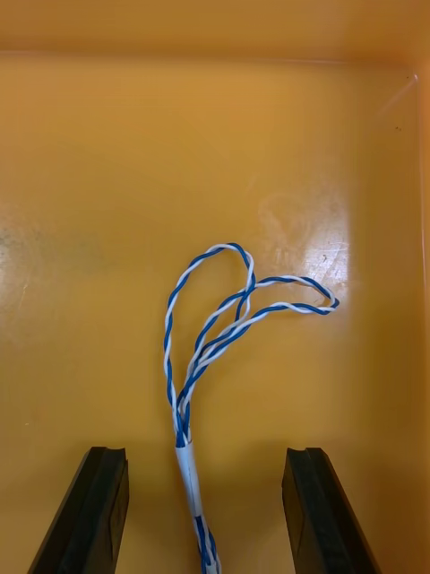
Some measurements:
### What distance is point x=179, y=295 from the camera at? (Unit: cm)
11.3 cm.

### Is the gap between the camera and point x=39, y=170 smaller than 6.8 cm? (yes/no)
No.

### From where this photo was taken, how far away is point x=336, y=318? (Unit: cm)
11.5 cm.

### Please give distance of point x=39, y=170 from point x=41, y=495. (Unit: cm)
10.1 cm.

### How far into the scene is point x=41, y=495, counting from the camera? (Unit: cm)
10.6 cm.

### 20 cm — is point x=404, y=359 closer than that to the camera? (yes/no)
Yes.

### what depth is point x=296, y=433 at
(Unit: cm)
11.2 cm.

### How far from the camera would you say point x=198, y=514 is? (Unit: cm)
10.2 cm.

